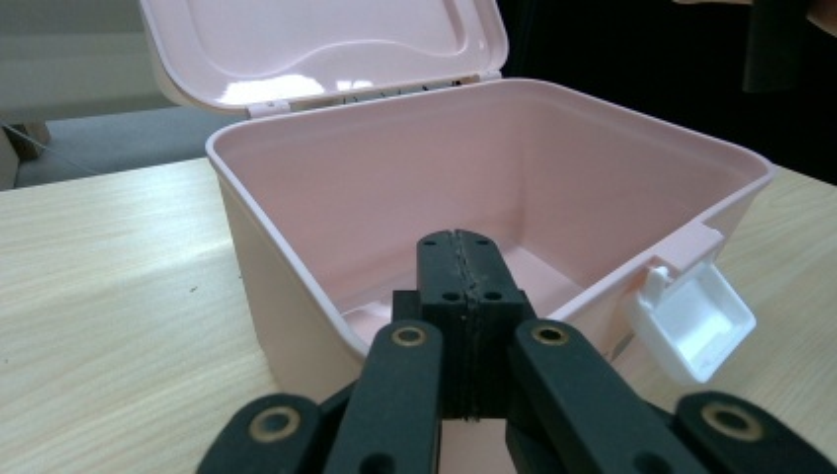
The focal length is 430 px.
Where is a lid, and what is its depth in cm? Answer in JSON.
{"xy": [247, 52], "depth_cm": 22.7}
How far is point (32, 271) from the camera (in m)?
0.288
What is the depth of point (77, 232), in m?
0.326
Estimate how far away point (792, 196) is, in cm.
47.5
